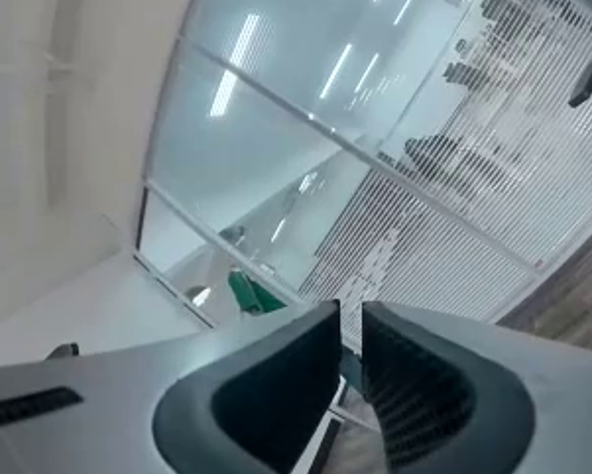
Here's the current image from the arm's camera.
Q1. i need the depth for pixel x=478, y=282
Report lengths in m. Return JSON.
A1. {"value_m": 1.26}

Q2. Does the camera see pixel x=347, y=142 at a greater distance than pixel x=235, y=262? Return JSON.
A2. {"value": false}

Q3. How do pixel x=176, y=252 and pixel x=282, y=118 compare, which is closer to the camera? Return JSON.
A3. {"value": "pixel x=282, y=118"}

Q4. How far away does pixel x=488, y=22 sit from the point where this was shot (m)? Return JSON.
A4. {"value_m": 0.73}

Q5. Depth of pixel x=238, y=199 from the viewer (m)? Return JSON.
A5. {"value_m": 1.63}

